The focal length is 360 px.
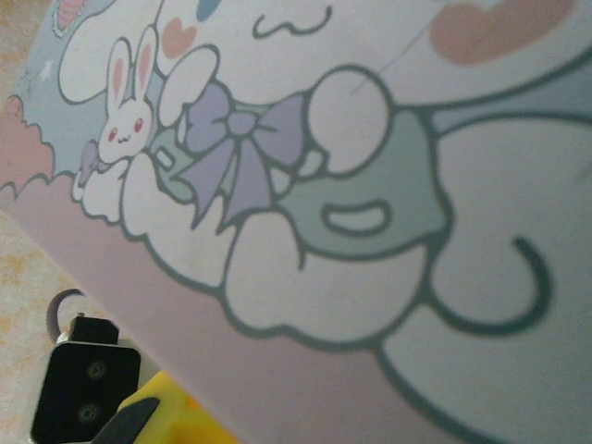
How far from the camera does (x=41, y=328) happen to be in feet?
1.920

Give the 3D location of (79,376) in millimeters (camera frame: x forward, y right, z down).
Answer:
(165, -102, 73)

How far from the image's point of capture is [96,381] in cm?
16.9

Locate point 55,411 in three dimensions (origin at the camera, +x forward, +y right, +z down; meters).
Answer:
(0.154, -0.105, 0.083)

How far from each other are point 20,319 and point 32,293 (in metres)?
0.043

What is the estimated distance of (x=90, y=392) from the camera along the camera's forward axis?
0.165 metres

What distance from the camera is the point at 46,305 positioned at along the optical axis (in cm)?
58.9

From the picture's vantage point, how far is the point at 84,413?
0.528 ft

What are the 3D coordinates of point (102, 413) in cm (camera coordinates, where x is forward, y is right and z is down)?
(16.5, -9.1, 8.9)

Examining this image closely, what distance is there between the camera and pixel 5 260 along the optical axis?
1.834 ft

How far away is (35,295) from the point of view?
1.904 feet

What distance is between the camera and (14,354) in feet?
1.863

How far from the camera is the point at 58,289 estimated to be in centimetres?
59.7
